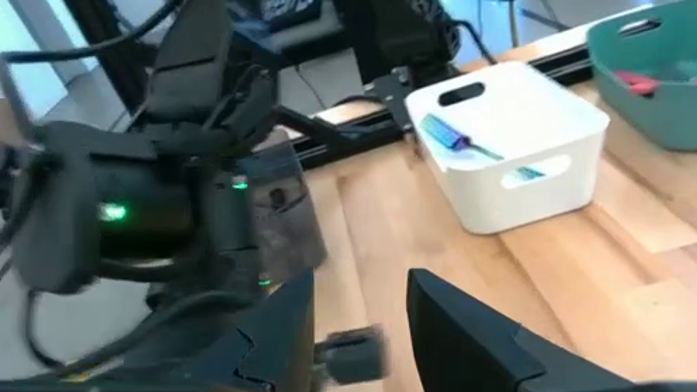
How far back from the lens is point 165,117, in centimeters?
26 cm
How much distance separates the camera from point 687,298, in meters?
0.33 m
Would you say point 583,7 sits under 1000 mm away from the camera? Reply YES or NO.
NO
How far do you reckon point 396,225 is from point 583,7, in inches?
130 in
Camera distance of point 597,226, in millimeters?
408 mm
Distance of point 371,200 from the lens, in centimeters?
53 cm
